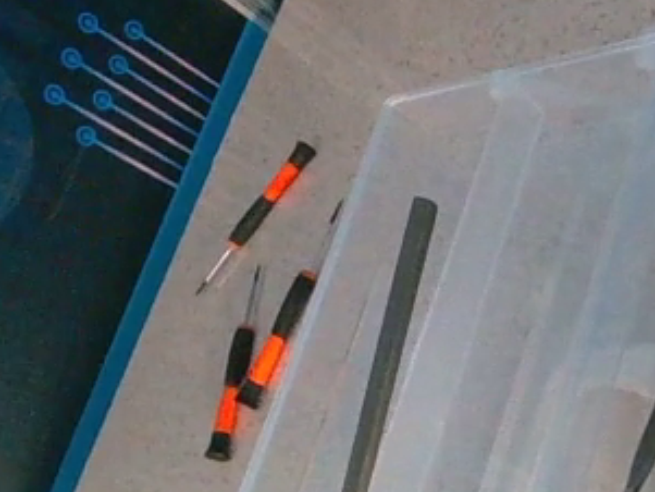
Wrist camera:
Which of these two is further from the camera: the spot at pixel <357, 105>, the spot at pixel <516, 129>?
The spot at pixel <357, 105>
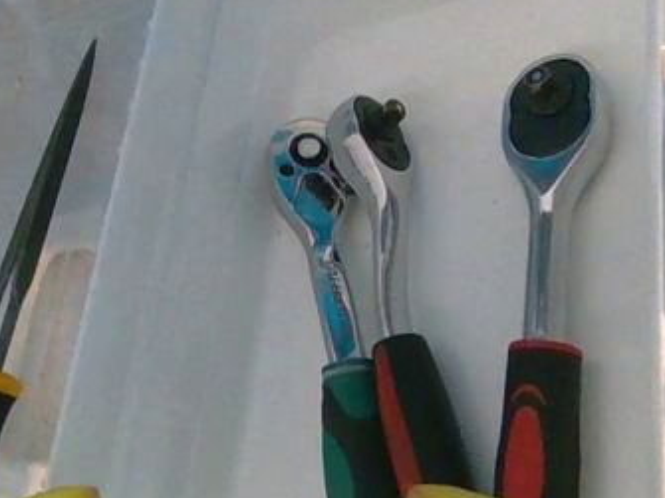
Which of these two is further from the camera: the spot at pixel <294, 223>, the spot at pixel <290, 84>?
The spot at pixel <290, 84>
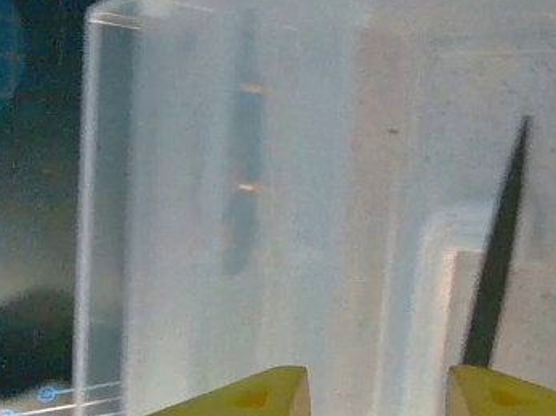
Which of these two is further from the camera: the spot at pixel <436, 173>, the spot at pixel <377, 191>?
The spot at pixel <377, 191>
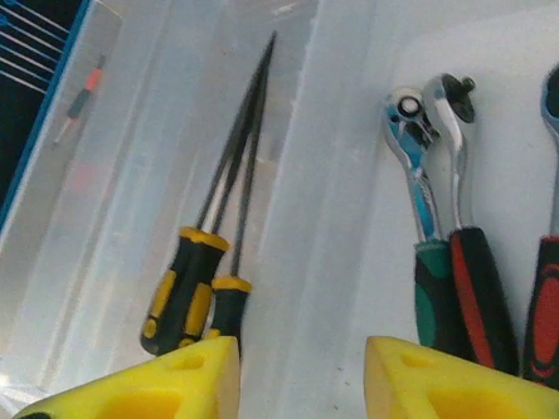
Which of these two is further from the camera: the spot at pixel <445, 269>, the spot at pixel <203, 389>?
The spot at pixel <445, 269>
